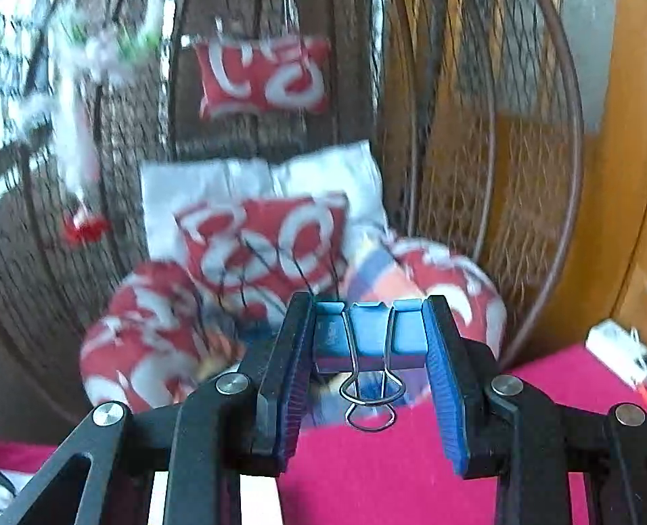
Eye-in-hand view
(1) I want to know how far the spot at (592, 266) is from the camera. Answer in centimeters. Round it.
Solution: About 66 centimeters.
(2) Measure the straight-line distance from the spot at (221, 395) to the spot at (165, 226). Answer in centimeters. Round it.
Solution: About 82 centimeters.
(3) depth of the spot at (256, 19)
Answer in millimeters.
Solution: About 781 millimeters.
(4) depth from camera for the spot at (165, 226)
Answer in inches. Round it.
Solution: About 33 inches.
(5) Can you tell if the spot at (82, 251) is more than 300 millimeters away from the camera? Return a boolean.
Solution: True
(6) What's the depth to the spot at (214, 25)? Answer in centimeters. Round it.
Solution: About 78 centimeters.
